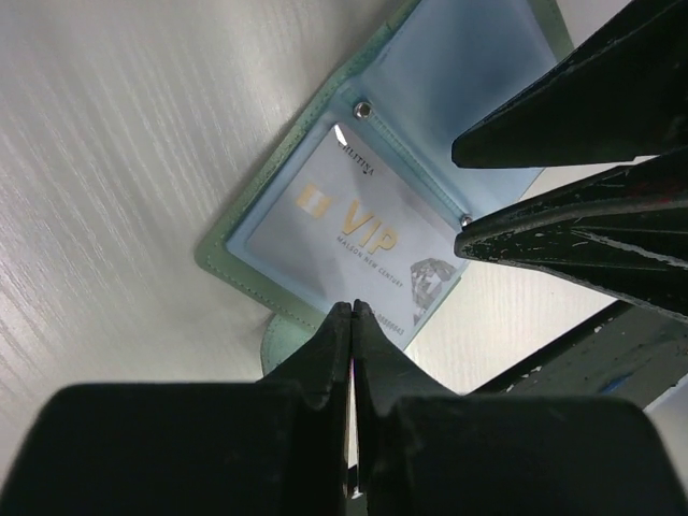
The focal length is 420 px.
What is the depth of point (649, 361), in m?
0.318
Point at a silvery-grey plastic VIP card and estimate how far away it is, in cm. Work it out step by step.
Position in the image: (347, 235)
Opposite edges: (315, 305), (407, 187)
Span in pixels = √((407 − 315)² + (305 − 187)²) = 150 px
Physical span ≈ 5.8 cm
Distance = focal length × physical span / span in pixels = 420 × 5.8 / 150 = 16.2 cm
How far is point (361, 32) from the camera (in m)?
0.141
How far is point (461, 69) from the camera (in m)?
0.155
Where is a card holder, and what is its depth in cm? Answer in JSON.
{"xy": [445, 61], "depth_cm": 15.2}
